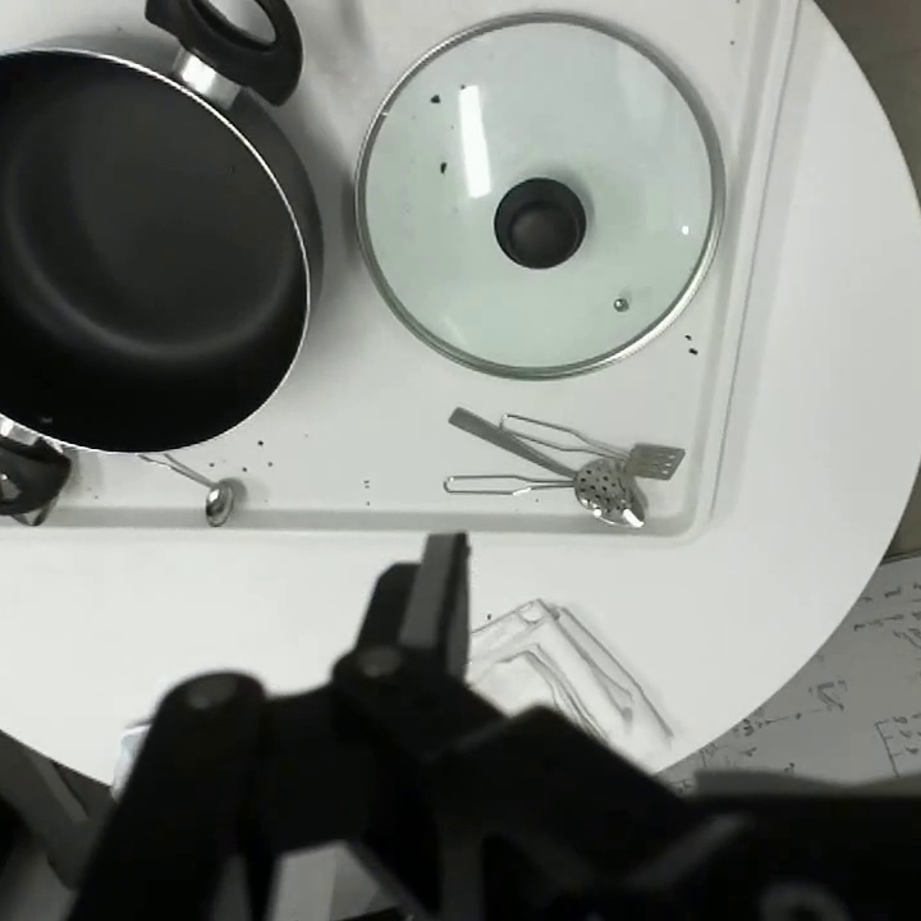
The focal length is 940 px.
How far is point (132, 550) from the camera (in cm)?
77.1
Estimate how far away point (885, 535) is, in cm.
73.9
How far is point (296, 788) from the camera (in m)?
0.110
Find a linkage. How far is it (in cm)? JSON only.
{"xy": [288, 766], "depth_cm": 10.8}
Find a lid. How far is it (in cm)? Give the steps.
Location: (540, 198)
Edge pixels: (377, 115), (701, 277)
Span in the image = √((701 - 377)² + (277 - 115)²) = 362 px
True span ≈ 24.5 cm
Distance from the camera = focal length × true span / span in the image = 940 × 24.5 / 362 = 63.6 cm
